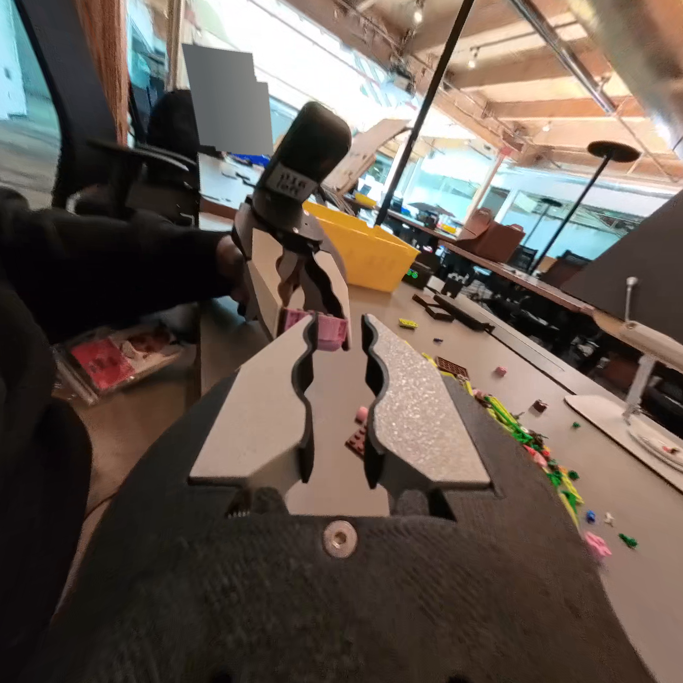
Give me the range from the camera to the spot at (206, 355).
I'd estimate 0.25 meters.

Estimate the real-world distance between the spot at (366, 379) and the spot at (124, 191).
I'd say 1.15 meters.

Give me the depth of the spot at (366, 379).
Around 0.11 meters.

